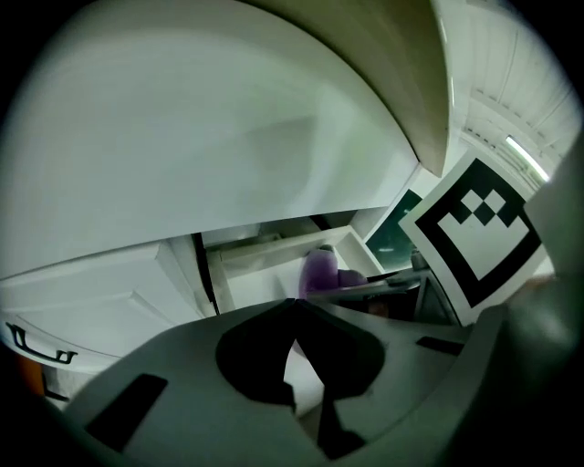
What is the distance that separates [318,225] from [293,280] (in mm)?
188

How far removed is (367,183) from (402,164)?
0.241 feet

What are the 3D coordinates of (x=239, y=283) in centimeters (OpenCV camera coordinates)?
(-7.4, 7.1, 17.5)

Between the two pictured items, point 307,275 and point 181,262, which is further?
point 307,275

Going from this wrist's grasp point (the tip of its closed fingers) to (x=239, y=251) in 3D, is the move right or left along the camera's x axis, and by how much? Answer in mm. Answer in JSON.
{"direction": "left", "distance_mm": 69}

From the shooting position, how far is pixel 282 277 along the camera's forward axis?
0.675ft

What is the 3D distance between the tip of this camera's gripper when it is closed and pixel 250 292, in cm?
9.7

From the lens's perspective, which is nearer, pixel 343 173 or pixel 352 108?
pixel 352 108

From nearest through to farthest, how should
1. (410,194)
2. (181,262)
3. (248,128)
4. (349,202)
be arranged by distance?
1. (248,128)
2. (181,262)
3. (349,202)
4. (410,194)

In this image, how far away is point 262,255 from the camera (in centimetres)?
16.6

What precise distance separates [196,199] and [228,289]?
0.102 m

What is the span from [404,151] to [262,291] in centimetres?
24.3

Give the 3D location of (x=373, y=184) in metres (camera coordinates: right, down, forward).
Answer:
(0.080, -0.047, 0.123)

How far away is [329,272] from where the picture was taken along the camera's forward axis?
18.1 centimetres

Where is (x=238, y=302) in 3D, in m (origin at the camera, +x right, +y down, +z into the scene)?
(-0.071, 0.092, 0.159)

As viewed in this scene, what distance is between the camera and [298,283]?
0.210m

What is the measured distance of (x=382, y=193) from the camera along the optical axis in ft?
0.512

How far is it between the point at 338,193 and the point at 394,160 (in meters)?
0.079

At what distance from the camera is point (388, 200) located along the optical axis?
0.620 ft

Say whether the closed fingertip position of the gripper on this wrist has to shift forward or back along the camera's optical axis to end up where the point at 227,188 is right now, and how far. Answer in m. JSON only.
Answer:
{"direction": "back", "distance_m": 0.057}

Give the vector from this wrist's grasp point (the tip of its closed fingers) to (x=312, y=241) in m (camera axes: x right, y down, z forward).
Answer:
(0.020, -0.038, 0.097)

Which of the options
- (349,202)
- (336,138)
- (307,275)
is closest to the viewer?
(336,138)

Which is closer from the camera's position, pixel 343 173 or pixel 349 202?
pixel 343 173

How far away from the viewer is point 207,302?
0.136 metres

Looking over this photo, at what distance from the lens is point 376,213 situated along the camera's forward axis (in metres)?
0.235

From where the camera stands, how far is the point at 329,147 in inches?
2.53

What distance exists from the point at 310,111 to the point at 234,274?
0.182 metres
